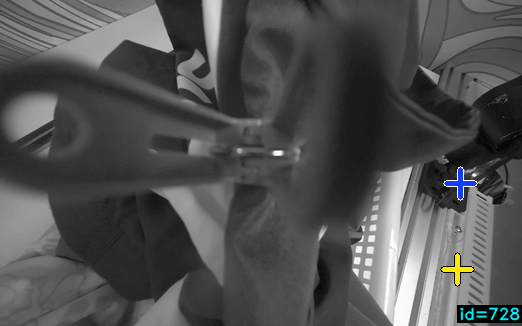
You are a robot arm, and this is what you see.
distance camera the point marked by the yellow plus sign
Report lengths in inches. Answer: 10.2 inches
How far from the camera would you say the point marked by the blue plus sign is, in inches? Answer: 12.2 inches
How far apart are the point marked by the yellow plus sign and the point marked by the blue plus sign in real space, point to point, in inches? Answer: 5.3 inches
